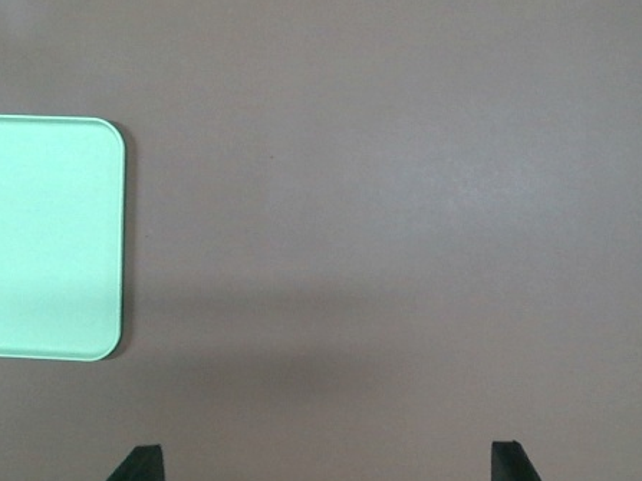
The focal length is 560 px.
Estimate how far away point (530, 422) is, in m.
0.600
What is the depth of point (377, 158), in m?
0.596
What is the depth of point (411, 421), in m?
0.605
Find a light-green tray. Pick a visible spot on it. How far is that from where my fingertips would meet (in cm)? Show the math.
Where the fingertips would meet: at (328, 451), depth ≈ 16.4 cm
Light-green tray: at (12, 197), depth ≈ 60.8 cm
Ahead = object depth - fingertip depth = 60.8 - 16.4 = 44.4 cm
Right of the fingertips ≈ -37.9 cm
Down from the fingertips ≈ -11.7 cm
Distance = sqrt(ahead^2 + right^2 + down^2) = sqrt(44.4^2 + (-37.9)^2 + (-11.7)^2) = 59.5 cm
